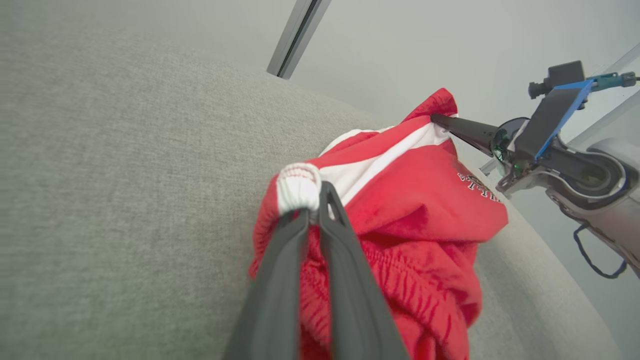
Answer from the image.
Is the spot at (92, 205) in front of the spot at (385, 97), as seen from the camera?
yes

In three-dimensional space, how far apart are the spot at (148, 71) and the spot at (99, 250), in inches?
5.6 inches

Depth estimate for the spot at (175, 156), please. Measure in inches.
5.6 inches

